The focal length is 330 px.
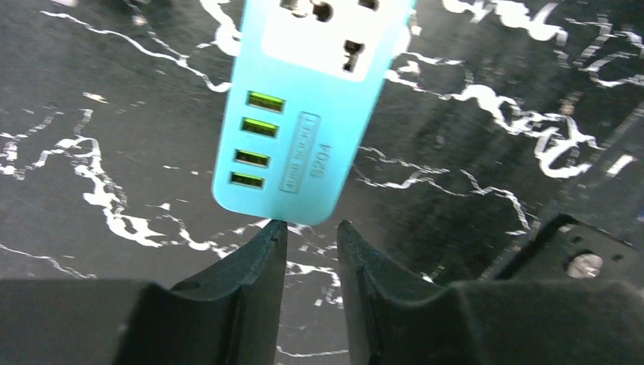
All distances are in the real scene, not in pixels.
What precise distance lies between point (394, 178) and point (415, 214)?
1.10 inches

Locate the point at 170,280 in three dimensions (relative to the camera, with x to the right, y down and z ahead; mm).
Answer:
(-83, 54, 186)

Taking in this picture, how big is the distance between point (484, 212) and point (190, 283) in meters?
0.165

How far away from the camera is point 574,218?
0.644 feet

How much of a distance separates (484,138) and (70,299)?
170 millimetres

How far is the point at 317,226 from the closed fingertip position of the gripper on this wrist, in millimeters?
28

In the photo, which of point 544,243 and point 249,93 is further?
point 544,243

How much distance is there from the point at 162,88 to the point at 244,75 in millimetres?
44

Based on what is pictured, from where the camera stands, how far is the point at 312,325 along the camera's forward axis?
0.716ft

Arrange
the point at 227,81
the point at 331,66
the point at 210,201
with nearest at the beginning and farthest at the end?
the point at 331,66 < the point at 227,81 < the point at 210,201

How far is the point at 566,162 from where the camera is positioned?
0.565 feet

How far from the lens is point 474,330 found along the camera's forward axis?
0.031 metres

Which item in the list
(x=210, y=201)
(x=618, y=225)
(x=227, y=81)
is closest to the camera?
(x=227, y=81)

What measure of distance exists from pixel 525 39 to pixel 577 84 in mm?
38

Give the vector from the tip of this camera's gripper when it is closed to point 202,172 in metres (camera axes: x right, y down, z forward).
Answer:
(-0.051, -0.024, 0.005)

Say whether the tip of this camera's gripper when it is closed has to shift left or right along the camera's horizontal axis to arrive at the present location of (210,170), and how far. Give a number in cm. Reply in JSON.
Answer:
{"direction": "left", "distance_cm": 4.7}

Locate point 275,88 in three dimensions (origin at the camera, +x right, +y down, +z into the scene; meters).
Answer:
(-0.014, -0.034, 0.115)

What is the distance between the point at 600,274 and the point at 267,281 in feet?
0.812

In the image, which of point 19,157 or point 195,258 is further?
point 195,258

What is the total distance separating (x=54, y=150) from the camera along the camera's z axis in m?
0.142

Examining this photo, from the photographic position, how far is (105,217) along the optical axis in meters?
0.161

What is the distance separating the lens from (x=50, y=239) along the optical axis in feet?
0.539

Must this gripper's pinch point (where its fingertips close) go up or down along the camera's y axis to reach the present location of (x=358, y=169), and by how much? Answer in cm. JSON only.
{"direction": "up", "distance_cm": 2.6}

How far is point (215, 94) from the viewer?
0.137m

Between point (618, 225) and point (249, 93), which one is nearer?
point (249, 93)

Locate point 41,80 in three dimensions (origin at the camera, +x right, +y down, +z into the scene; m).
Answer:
(-0.108, -0.041, 0.128)

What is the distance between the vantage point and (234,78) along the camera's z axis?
11.3 centimetres
